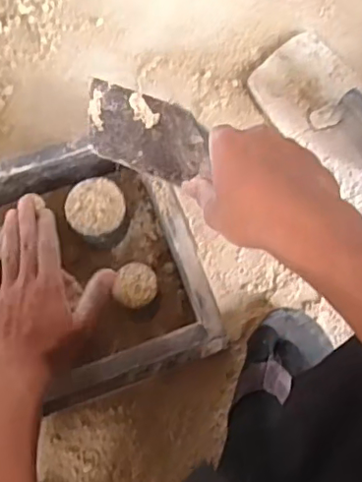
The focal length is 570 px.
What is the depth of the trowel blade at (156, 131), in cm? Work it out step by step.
Endpoints: (88, 115), (209, 155)
True span ~ 10.9 cm
Span in the image = sqrt((209 - 88)**2 + (155 - 115)**2) = 127 px
Depth = focal length * true span / span in the image = 570 * 10.9 / 127 = 48.9 cm
